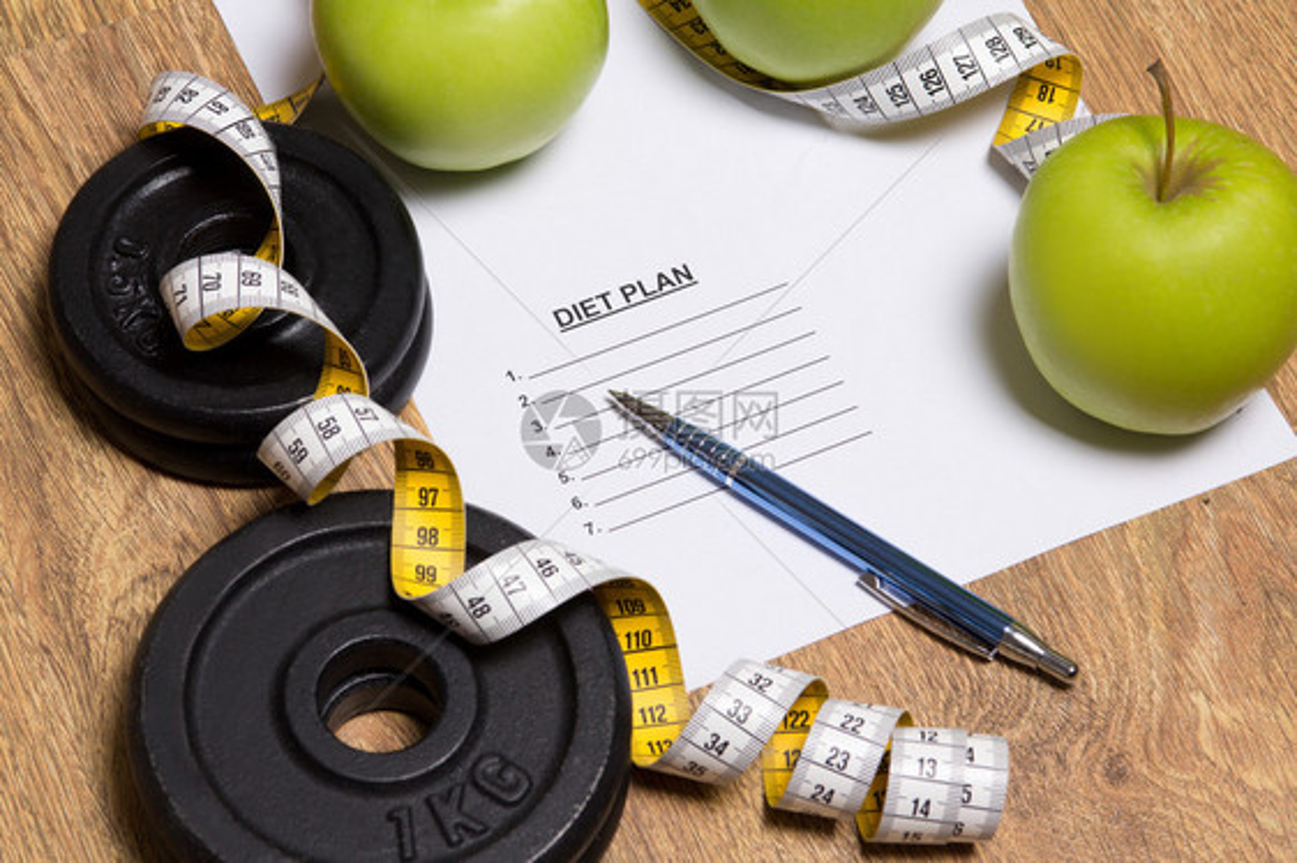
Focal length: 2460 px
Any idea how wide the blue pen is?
That'd be about 10 mm.
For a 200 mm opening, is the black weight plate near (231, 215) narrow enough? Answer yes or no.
Yes
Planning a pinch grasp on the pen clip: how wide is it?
Best guess: 4 mm.
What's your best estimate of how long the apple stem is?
Roughly 36 mm.
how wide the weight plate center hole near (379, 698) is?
31 mm, roughly.
